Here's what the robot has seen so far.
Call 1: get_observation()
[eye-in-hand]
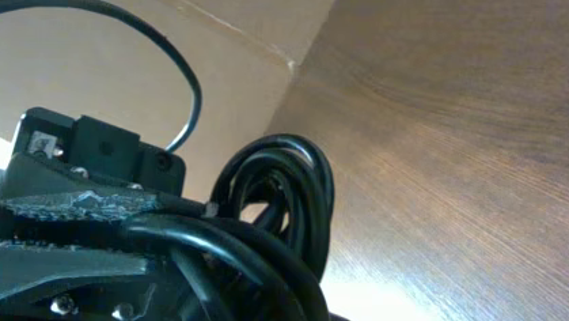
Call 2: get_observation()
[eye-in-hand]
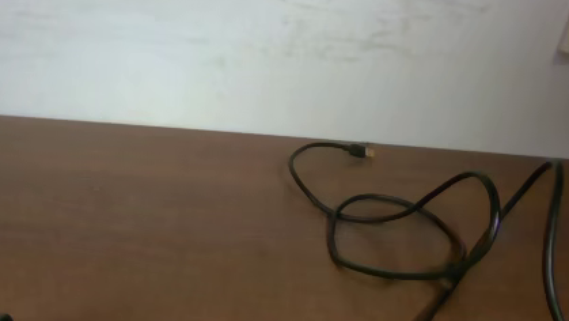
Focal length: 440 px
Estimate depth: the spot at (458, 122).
~62.5 centimetres
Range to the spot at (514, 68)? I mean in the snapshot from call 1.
~40.7 centimetres
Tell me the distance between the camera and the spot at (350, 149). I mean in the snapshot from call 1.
~60.4 centimetres
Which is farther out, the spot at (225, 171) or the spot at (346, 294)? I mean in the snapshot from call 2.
The spot at (225, 171)
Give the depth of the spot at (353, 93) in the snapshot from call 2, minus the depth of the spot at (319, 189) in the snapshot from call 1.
48.1 centimetres
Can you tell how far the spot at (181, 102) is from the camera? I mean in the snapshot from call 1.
~91.4 centimetres
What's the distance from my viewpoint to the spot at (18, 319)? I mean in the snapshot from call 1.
~13.9 centimetres
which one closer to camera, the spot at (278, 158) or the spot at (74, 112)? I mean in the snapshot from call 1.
The spot at (278, 158)
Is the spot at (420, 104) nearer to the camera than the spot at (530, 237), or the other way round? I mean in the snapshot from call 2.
The spot at (530, 237)
